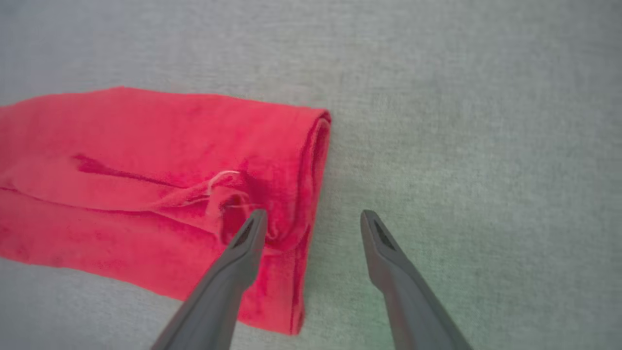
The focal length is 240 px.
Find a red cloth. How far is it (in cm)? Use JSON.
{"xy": [141, 169], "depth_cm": 14.9}
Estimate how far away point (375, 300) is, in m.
0.131
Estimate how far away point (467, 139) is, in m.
0.136
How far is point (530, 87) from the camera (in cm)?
13.6
